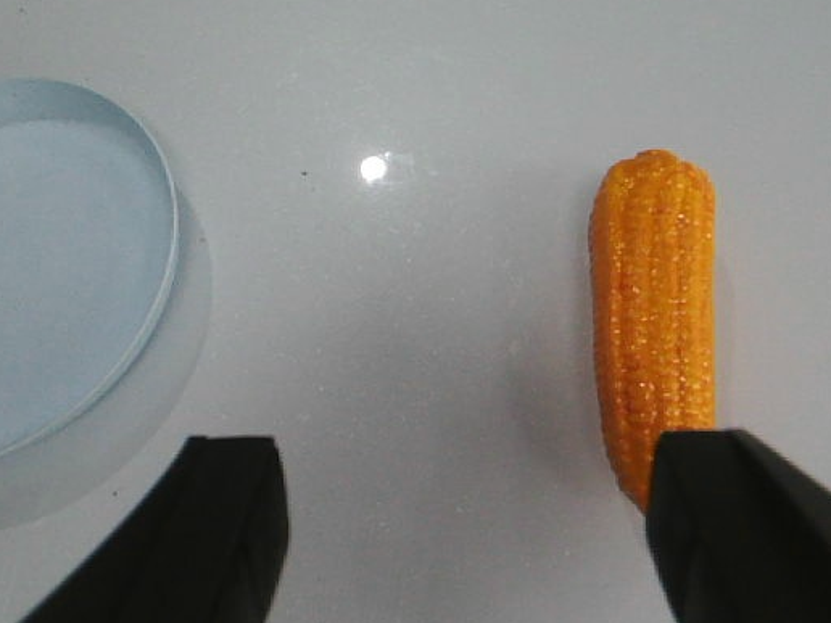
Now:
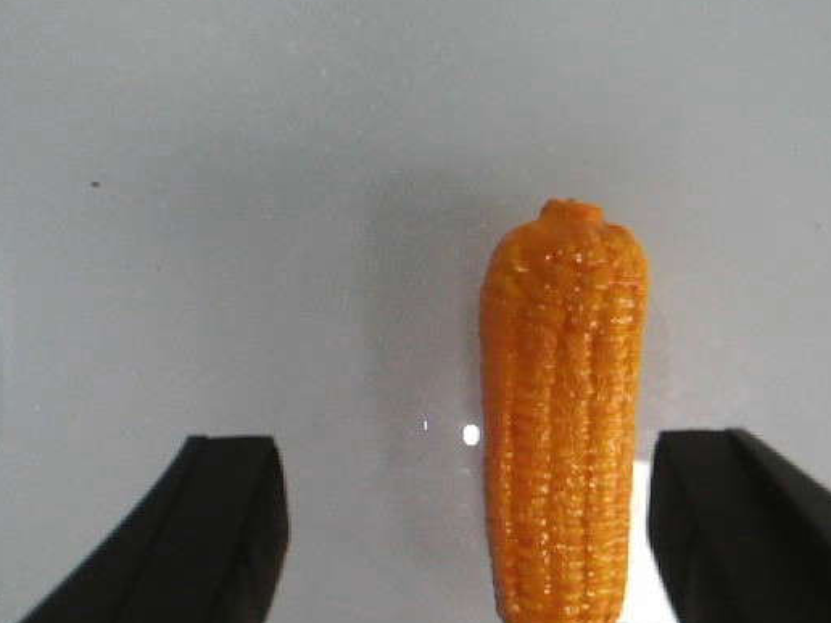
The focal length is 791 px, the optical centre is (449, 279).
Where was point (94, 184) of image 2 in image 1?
[303, 173]
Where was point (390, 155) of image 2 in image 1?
[517, 152]
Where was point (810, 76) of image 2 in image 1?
[821, 102]
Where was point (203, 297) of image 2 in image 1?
[373, 245]
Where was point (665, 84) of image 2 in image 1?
[716, 108]
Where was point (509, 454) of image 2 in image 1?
[616, 306]
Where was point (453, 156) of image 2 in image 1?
[563, 153]
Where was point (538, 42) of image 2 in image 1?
[624, 84]
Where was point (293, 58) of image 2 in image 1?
[451, 95]
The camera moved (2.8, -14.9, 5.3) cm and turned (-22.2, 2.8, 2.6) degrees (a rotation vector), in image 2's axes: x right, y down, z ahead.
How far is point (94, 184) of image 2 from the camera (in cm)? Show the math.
Match in image 1: (303, 173)
Lens distortion: small
Without the rotation = (303, 173) rotated by (22.2, -2.8, -2.6) degrees = (225, -169)
Disparity in y = -169 - 184 = -353 px
Pixels from centre = -169 - 279 = -448 px
Depth = (focal length * move down - pixels from centre * move ahead) / disparity = (791 * (-14.9) - (-448) * 5.3) / (-353) = (-11785.9 - (-2374.4)) / (-353) = -9411.5 / (-353) = 26.7 cm
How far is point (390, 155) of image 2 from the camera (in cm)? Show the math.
Match in image 1: (517, 152)
Lens distortion: small
Without the rotation = (517, 152) rotated by (22.2, -2.8, -2.6) degrees = (471, -204)
Disparity in y = -204 - 155 = -359 px
Pixels from centre = -204 - 279 = -483 px
Depth = (focal length * move down - pixels from centre * move ahead) / disparity = (791 * (-14.9) - (-483) * 5.3) / (-359) = (-11785.9 - (-2559.9)) / (-359) = -9226 / (-359) = 25.7 cm
